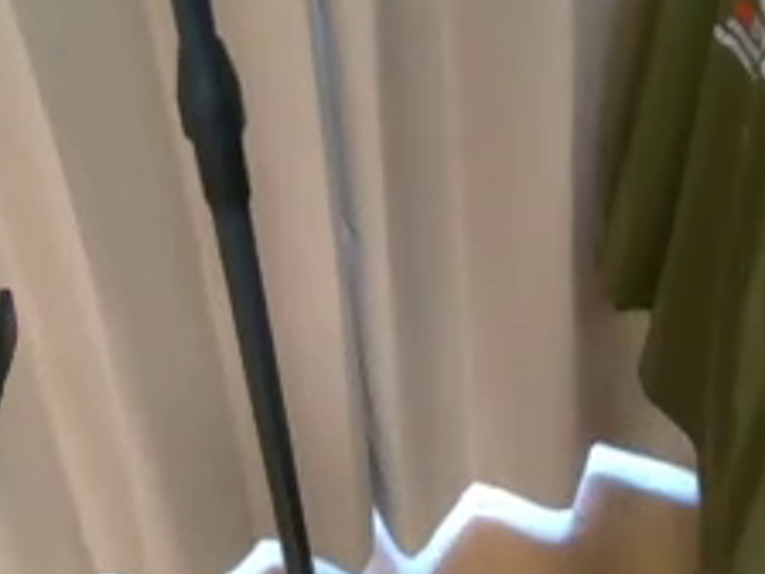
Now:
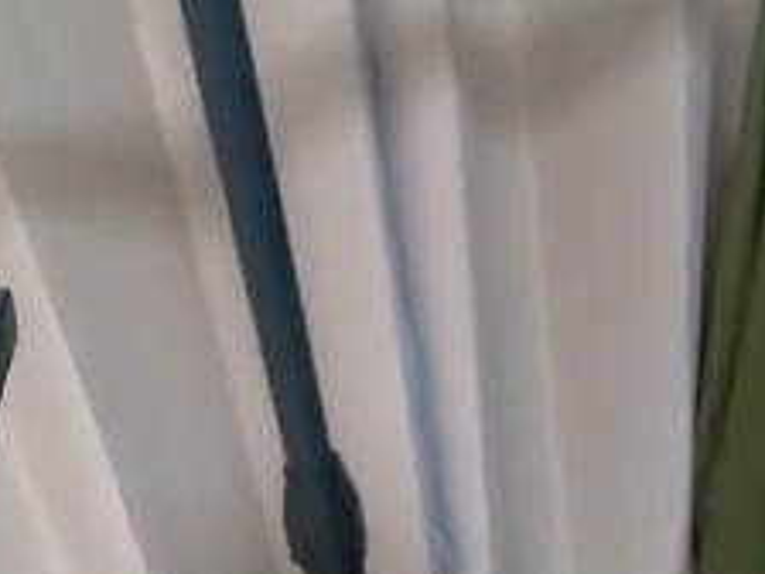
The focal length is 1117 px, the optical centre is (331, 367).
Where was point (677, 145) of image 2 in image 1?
out of view
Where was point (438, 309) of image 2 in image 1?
[345, 0]
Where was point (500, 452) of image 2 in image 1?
[399, 149]
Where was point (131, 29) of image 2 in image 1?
out of view
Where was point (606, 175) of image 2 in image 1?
out of view
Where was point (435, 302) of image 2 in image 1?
out of view
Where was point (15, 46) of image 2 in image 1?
out of view
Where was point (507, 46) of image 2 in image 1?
out of view
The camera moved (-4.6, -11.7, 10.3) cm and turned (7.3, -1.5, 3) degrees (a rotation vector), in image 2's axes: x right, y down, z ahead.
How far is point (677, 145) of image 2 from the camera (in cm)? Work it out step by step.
Same point in image 1: out of view, so can't triangulate
Estimated depth ≈ 60.4 cm
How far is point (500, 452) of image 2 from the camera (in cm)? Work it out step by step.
Same point in image 1: (399, 149)
Lens distortion: small
Corrected for the turn = (399, 149) rotated by (-7.3, 1.5, -3) degrees = (419, 290)
Disparity in y = 290 − 452 = -162 px
Pixels from centre = 290 − 367 = -77 px
Depth = (focal length × move down − pixels from centre × move ahead) ÷ disparity = (1117 × (-11.7) − (-77) × 10.3) ÷ (-162) = (-13068.9 − (-793.1)) ÷ (-162) = -12275.8 ÷ (-162) = 75.8 cm
